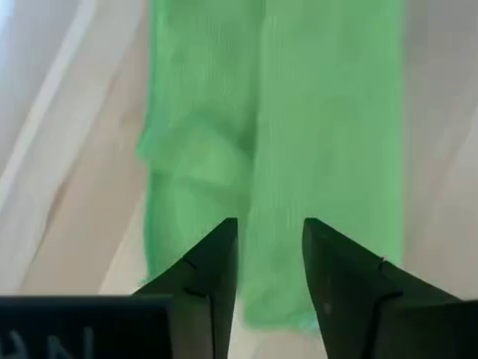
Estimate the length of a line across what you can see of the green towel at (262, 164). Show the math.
Actual size ~ 13.4 cm
Opposite edges: (147, 164), (400, 164)
Size in the image = 400 - 147 = 253 px
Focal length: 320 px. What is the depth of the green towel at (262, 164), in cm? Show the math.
Distance from the camera = focal length * actual size / size in the image = 320 * 13.4 / 253 = 16.9 cm
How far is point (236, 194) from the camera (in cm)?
17.0
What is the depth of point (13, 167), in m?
0.20
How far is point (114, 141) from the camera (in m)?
0.19
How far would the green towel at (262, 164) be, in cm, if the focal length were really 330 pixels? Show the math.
Distance from the camera = focal length * actual size / size in the image = 330 * 13.4 / 253 = 17.5 cm
